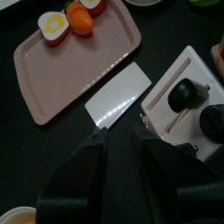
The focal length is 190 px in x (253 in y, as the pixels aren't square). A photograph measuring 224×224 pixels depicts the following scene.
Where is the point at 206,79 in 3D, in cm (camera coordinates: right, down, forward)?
(8.7, -2.3, 17.4)

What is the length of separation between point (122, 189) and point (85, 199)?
0.715 ft

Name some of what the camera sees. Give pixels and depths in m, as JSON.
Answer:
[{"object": "white card", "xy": [119, 95], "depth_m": 0.328}, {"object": "pink tray", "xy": [74, 68], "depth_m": 0.360}]

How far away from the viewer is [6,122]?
1.143 feet

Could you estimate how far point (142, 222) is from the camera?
26.1 cm

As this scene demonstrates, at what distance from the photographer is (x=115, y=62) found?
344mm

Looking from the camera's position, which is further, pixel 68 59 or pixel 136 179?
pixel 68 59

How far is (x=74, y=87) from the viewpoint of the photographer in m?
0.35

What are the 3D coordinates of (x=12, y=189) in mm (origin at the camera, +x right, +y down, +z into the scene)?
(-160, 94, 307)

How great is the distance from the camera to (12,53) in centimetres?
39.9

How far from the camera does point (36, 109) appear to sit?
339 mm

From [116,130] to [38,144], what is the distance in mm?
136

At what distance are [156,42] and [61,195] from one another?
318 mm

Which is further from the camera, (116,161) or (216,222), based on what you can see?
(116,161)

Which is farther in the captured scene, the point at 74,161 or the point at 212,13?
the point at 212,13

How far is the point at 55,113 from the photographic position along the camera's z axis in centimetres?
33.1

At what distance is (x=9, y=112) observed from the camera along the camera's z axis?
355 millimetres

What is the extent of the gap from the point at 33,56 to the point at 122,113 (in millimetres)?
210
